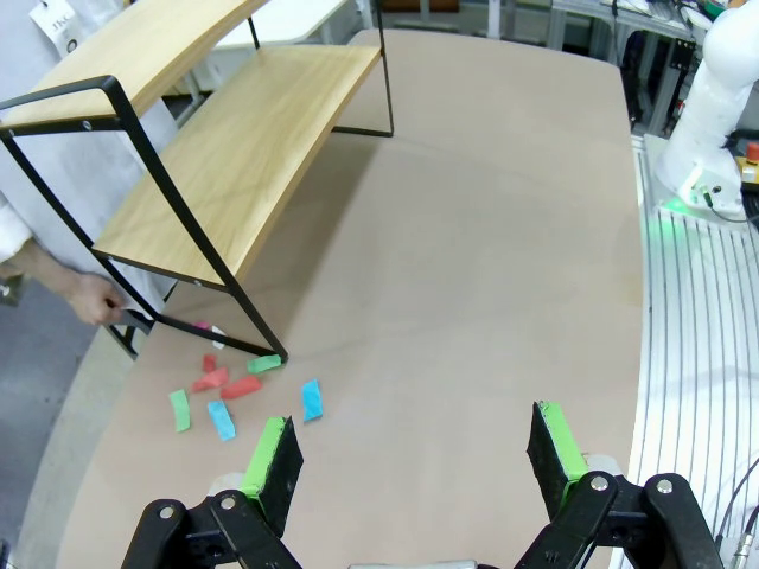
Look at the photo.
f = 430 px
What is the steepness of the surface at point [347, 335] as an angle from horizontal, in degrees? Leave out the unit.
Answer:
0
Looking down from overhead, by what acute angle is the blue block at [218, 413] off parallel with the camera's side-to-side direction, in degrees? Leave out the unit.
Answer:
58
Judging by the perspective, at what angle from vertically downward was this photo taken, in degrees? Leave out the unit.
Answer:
33
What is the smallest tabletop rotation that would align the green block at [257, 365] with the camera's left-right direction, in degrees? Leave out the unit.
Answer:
13
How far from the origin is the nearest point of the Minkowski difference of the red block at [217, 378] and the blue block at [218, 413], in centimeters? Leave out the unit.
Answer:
2.0
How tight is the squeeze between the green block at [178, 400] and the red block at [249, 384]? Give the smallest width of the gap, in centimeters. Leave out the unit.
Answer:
4.3
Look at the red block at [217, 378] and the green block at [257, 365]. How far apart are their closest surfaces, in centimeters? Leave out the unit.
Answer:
2.5
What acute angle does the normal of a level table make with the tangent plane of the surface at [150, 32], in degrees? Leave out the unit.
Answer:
90
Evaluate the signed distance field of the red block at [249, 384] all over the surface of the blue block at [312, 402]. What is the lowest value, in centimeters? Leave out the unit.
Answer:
5.1
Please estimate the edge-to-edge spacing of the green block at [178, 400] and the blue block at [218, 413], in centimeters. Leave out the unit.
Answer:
2.6
